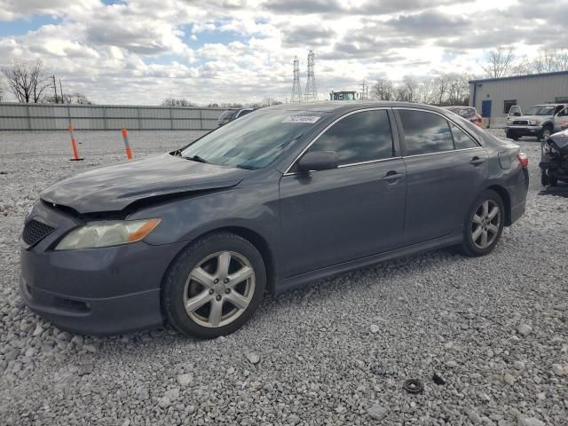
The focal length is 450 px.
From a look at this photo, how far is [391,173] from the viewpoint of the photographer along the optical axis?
3.83m

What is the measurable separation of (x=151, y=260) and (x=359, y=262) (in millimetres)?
1744

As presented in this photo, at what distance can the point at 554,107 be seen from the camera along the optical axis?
2064cm

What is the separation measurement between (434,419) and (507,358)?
0.83 meters

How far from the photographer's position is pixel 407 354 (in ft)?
9.53

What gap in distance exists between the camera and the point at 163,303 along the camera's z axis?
2871mm

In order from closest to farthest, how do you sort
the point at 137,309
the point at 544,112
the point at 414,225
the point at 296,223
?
the point at 137,309 → the point at 296,223 → the point at 414,225 → the point at 544,112

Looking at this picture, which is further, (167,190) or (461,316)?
(461,316)

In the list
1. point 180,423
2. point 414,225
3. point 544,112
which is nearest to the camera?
point 180,423

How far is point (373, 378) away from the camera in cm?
266

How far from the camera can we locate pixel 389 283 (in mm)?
4043

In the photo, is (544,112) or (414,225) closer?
(414,225)

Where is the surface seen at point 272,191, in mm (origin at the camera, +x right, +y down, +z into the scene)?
(-78, -153, 3199)

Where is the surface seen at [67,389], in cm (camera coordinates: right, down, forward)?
(-123, 100, 258)

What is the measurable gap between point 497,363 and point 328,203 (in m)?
1.54

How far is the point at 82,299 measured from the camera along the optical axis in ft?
8.80

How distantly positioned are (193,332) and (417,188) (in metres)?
2.26

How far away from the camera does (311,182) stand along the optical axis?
3.38 m

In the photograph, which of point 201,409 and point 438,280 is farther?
point 438,280

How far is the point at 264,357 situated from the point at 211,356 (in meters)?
0.34

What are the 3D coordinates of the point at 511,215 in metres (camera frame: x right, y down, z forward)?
(2.42, 0.02, 4.84)

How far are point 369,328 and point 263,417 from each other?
45.8 inches

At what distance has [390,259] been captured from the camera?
12.9 ft
